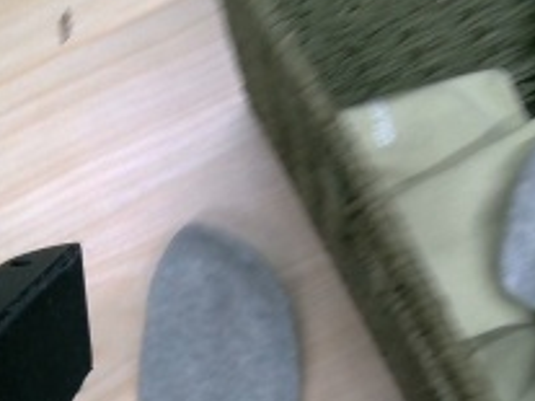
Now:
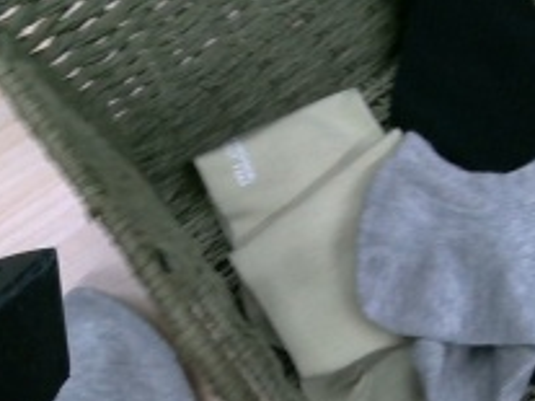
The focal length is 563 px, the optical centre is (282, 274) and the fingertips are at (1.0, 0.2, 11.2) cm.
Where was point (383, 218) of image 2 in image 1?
[533, 195]
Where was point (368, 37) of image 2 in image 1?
[515, 22]
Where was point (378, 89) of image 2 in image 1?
[522, 73]
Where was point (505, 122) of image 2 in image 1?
out of view
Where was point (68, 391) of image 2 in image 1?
[168, 329]
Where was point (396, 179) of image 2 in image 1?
out of view
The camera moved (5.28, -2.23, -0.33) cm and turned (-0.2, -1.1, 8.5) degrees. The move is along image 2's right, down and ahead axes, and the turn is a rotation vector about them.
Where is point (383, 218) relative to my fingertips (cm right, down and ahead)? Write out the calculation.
Match in image 1: (533, 195)
Lens distortion: small
Corrected for the turn = (533, 195) rotated by (0.2, 1.1, -8.5) degrees = (531, 155)
Parallax in x = 531 - 383 = 148 px
Pixels from centre = 531 - 282 = 249 px
Depth = (focal length * move right - pixels from centre * move ahead) / parallax = (563 * 5.28 - 249 * (-0.33)) / 148 = (2972.64 - (-82.17)) / 148 = 3054.81 / 148 = 20.6 cm
Right of the camera = (x - centre x) * depth / focal length = (383 - 282) * 20.6 / 563 = 3.7 cm
Down from the camera = (y - centre y) * depth / focal length = (218 - 274) * 20.6 / 563 = -2.0 cm
Offset = (right, down, depth) - fingertips = (3.7, -2.0, 20.6) - (1.0, 0.2, 11.2) = (2.7, -2.2, 9.4) cm
If I closed now, would that point be between the fingertips? no
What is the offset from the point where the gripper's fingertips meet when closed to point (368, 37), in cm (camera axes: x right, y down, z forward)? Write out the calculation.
Match in image 1: (515, 22)
Lens distortion: small
Corrected for the turn = (515, 22) rotated by (0.2, 1.1, -8.5) degrees = (488, -15)
Parallax in x = 488 - 368 = 120 px
Pixels from centre = 488 - 282 = 206 px
Depth = (focal length * move right - pixels from centre * move ahead) / parallax = (563 * 5.28 - 206 * (-0.33)) / 120 = (2972.64 - (-67.98)) / 120 = 3040.62 / 120 = 25.3 cm
Right of the camera = (x - centre x) * depth / focal length = (368 - 282) * 25.3 / 563 = 3.9 cm
Down from the camera = (y - centre y) * depth / focal length = (37 - 274) * 25.3 / 563 = -10.7 cm
Offset = (right, down, depth) - fingertips = (3.9, -10.7, 25.3) - (1.0, 0.2, 11.2) = (2.9, -10.9, 14.1) cm
If I closed now, would that point be between the fingertips? no
